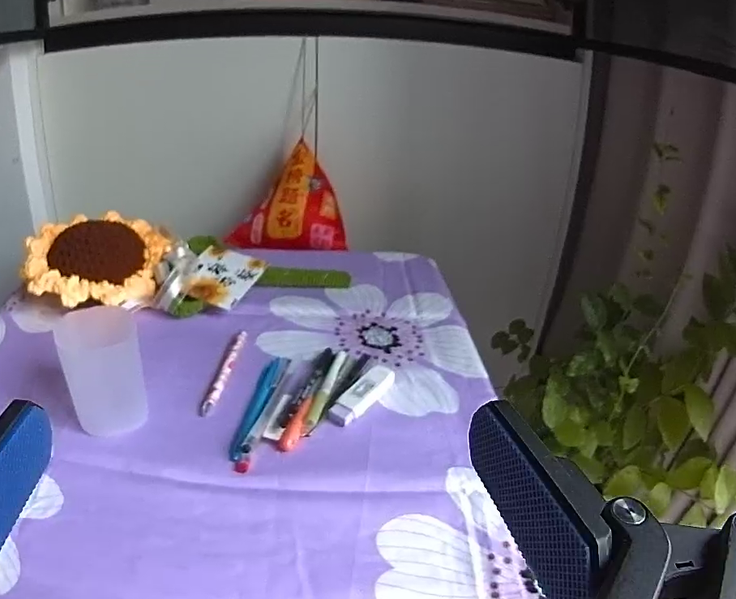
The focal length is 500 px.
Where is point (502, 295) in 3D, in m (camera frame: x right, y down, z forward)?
(0.295, -0.006, 1.063)

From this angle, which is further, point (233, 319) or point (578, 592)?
point (233, 319)

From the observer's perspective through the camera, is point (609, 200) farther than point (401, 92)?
Yes

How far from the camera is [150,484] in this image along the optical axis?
34.6 cm

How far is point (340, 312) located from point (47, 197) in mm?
651

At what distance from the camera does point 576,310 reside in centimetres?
105.8

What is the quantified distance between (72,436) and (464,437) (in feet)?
1.135

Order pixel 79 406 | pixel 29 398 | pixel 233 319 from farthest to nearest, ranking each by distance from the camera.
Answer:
pixel 233 319
pixel 29 398
pixel 79 406

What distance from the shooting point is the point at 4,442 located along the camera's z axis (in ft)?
0.255

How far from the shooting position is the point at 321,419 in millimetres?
438

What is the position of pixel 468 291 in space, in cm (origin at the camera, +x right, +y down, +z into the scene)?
(21.4, -1.4, 104.5)

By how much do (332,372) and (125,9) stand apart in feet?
2.344

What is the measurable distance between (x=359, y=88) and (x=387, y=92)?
0.161ft

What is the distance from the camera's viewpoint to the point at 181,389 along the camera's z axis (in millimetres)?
449

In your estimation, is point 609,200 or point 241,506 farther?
point 609,200

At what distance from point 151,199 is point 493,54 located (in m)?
0.687

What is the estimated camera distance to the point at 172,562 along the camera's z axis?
29.1 centimetres

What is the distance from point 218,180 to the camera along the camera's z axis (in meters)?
0.852

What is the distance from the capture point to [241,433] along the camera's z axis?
0.406 metres

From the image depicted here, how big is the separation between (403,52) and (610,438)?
0.693 meters

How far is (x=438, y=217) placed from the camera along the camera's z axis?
0.949 m

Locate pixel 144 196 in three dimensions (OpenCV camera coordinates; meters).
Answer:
(-0.410, -0.191, 0.845)

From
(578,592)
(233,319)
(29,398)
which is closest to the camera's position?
(578,592)
